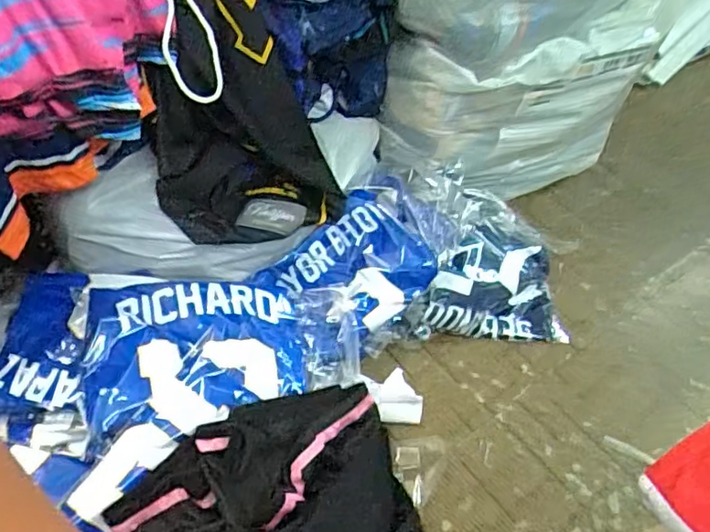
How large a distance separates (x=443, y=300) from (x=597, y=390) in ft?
0.839

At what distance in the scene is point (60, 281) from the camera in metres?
0.780

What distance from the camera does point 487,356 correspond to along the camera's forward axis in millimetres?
902

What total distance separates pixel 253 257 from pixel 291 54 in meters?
0.280

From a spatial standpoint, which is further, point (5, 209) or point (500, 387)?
point (500, 387)

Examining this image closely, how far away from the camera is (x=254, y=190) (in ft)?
2.691

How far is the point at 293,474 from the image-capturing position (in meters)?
0.655

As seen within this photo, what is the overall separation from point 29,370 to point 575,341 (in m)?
0.757

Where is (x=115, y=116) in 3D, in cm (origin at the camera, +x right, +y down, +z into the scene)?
(-27.5, -17.2, 69.3)

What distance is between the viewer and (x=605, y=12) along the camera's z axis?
92.5 centimetres

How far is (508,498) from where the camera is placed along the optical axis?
0.762 metres

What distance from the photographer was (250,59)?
779 millimetres

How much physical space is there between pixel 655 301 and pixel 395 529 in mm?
615

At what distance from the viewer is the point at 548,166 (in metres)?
1.110

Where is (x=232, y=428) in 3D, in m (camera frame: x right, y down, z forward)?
(-0.136, 0.180, 0.669)

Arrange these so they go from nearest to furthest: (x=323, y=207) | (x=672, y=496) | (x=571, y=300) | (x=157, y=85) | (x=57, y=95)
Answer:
(x=672, y=496)
(x=57, y=95)
(x=157, y=85)
(x=323, y=207)
(x=571, y=300)

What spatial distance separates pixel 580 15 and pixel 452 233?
0.354 metres

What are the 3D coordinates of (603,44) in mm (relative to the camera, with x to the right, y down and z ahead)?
(373, -333, 906)

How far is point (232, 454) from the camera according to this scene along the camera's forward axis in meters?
0.653

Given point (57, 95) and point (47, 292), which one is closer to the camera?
point (57, 95)

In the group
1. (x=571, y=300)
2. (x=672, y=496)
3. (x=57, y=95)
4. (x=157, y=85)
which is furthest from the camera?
(x=571, y=300)

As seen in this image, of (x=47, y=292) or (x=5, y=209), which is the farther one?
(x=47, y=292)

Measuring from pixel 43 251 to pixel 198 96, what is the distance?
1.242 ft
